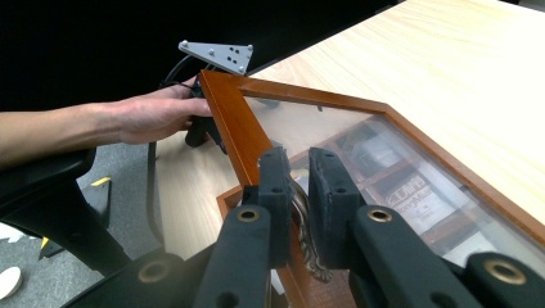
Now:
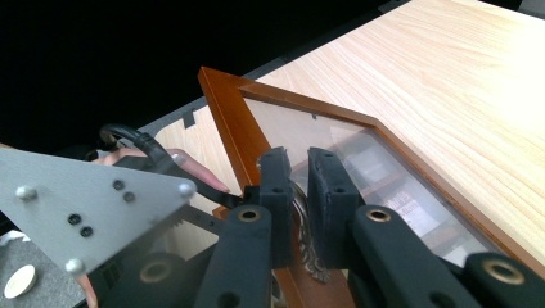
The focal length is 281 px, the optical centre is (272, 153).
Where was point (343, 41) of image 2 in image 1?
[347, 35]
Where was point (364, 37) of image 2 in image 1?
[368, 31]
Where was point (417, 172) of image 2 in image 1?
[431, 156]
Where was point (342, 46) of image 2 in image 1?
[346, 40]
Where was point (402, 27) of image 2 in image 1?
[407, 21]
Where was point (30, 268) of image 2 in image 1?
[15, 271]
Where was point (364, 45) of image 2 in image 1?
[369, 39]
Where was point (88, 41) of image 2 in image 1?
[86, 30]
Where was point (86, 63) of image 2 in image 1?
[84, 53]
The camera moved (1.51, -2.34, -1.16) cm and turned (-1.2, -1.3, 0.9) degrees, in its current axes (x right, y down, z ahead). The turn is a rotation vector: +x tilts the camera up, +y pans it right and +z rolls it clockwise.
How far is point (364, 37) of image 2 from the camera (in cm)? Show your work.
Same point in image 1: (368, 31)
Lens distortion: small
Without the rotation = (368, 31) rotated by (1.2, 1.3, -0.9) degrees = (374, 21)
Parallax in y = 21 - 37 = -16 px
Pixels from centre = 21 - 153 = -132 px
Depth = (focal length * move down - pixels from centre * move ahead) / parallax = (281 * (-2.34) - (-132) * (-1.16)) / (-16) = (-657.54 - 153.12) / (-16) = -810.66 / (-16) = 50.7 cm
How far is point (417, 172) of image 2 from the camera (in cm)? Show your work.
Same point in image 1: (431, 156)
Lens distortion: small
Without the rotation = (431, 156) rotated by (1.2, 1.3, -0.9) degrees = (440, 148)
Parallax in y = 148 - 172 = -24 px
Pixels from centre = 148 - 153 = -5 px
Depth = (focal length * move down - pixels from centre * move ahead) / parallax = (281 * (-2.34) - (-5) * (-1.16)) / (-24) = (-657.54 - 5.8) / (-24) = -663.34 / (-24) = 27.6 cm
